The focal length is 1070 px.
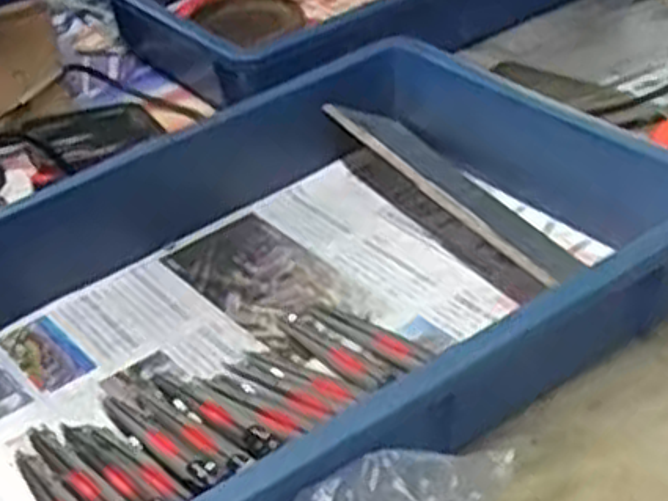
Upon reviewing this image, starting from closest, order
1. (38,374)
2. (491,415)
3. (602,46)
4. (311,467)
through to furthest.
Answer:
(311,467) < (491,415) < (38,374) < (602,46)

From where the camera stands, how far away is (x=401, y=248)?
67.5cm

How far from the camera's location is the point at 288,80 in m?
0.729

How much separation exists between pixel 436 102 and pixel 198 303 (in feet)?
0.732

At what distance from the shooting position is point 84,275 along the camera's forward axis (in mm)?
671

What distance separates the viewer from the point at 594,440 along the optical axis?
1.777 feet

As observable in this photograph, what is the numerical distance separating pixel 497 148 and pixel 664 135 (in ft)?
0.338

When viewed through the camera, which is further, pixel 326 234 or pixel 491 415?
pixel 326 234

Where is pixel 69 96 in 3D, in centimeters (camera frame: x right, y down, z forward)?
(-22.3, -13.0, 89.5)

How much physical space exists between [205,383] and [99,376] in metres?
0.065

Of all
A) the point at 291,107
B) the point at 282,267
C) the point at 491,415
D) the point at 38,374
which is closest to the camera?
the point at 491,415

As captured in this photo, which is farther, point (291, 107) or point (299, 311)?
point (291, 107)

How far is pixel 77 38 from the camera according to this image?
1.017 metres

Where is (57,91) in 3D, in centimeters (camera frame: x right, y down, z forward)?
(-22.9, -13.2, 87.9)

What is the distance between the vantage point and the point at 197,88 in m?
0.952

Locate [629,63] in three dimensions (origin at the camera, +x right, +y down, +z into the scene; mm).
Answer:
(230, -145, 860)

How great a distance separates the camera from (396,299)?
0.637 metres

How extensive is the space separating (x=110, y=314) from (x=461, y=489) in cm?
28.0

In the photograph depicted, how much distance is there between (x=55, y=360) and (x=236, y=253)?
0.454 ft

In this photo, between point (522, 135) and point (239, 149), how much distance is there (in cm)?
18.6

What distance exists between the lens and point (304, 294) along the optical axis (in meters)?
0.644

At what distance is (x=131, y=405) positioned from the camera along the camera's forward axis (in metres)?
0.566
